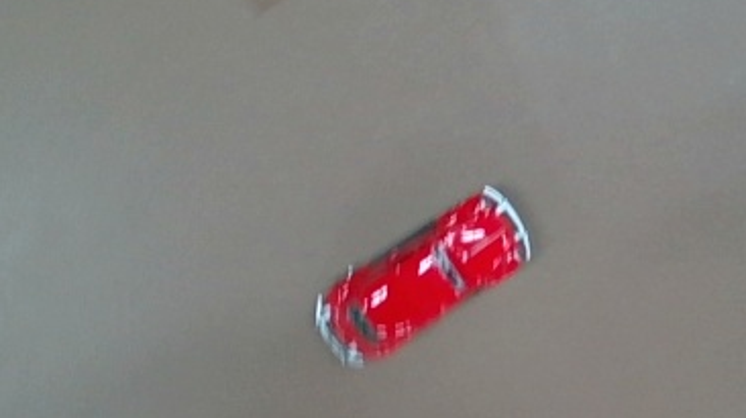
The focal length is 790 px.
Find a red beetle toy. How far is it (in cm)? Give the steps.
Position in the image: (424, 278)
Opposite edges: (324, 342), (519, 215)
Apparent size = sqrt((519 - 324)^2 + (342 - 215)^2) = 233 px
Physical size: about 12.4 cm
Distance from the camera = focal length * physical size / apparent size = 790 * 12.4 / 233 = 42.0 cm
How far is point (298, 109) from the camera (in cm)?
40.9
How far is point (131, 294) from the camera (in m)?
0.423
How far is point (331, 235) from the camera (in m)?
0.422
